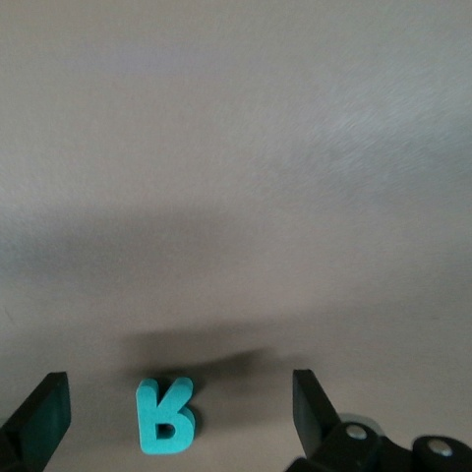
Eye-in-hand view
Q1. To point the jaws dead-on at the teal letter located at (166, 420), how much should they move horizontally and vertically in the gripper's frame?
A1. left: 0.7cm; down: 2.4cm

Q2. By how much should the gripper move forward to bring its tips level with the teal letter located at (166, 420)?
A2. approximately 0.6cm

